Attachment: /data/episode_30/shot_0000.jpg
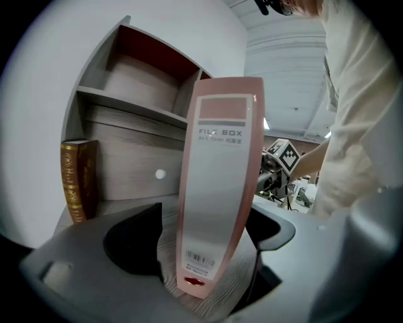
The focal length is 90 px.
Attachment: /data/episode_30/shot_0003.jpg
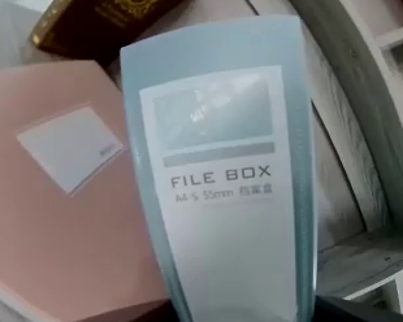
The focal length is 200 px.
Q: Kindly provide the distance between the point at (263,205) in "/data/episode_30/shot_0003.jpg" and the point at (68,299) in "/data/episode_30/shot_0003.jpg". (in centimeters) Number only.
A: 12.0
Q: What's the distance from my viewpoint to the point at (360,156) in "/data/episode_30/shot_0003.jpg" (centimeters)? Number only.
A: 26.5
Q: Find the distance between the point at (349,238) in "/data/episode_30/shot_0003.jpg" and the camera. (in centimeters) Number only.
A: 30.0
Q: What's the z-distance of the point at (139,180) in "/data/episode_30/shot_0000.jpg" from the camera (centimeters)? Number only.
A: 34.2
